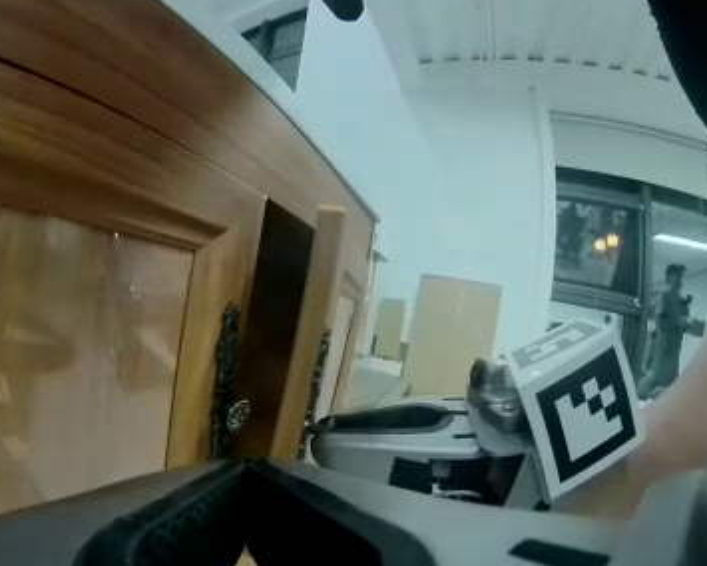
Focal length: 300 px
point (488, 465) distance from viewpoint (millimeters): 155
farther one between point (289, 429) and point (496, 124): point (496, 124)
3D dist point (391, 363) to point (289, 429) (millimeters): 2164
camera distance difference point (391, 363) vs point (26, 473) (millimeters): 2200
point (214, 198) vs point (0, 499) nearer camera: point (0, 499)
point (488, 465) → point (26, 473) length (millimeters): 234
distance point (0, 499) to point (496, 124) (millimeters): 3076
